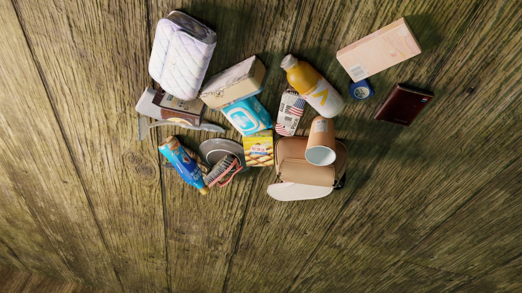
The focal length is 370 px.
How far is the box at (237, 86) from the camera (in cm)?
91.1
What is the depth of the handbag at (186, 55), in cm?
87.9
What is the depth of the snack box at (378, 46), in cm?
81.5
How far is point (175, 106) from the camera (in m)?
0.945
